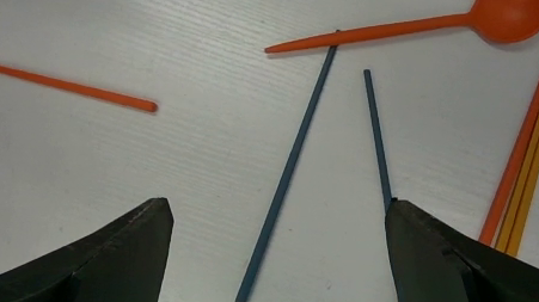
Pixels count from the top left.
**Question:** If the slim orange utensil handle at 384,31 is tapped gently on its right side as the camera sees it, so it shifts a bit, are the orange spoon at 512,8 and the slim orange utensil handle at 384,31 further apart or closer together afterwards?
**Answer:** Further apart

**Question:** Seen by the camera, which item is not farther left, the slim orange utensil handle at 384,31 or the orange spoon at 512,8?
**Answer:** The orange spoon

